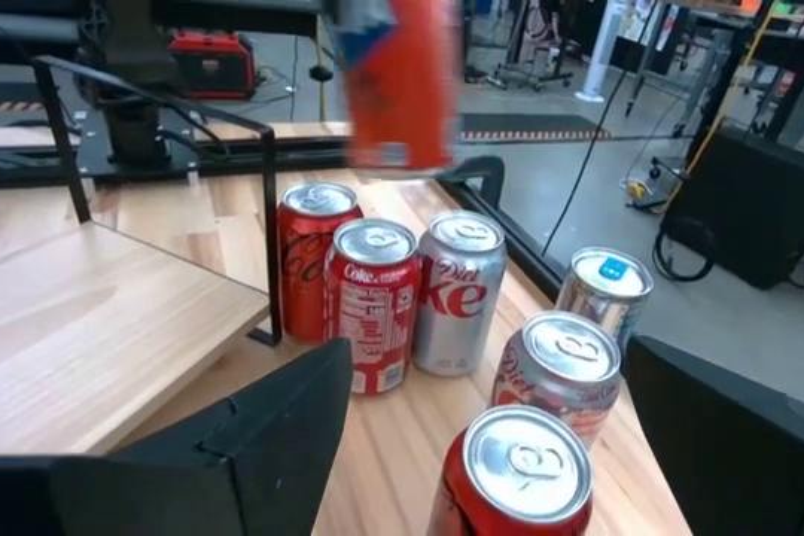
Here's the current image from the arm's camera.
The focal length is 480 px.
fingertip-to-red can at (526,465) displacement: Right: 21 mm, down: 88 mm, forward: 61 mm.
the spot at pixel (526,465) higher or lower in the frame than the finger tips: Lower.
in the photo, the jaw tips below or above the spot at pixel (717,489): Above.
